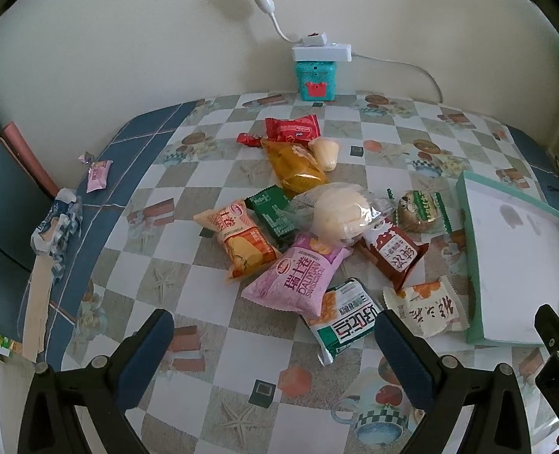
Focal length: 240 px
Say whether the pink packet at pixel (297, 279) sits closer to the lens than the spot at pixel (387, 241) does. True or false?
True

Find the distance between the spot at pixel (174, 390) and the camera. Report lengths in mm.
About 178 mm from the camera.

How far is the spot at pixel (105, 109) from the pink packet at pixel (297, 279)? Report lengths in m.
Roughly 0.838 m in a straight line.

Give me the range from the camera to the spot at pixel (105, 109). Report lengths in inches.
I'd say 22.3 in.

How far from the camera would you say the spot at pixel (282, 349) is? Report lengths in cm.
It's about 19.7 cm away.

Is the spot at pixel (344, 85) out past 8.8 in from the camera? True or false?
True

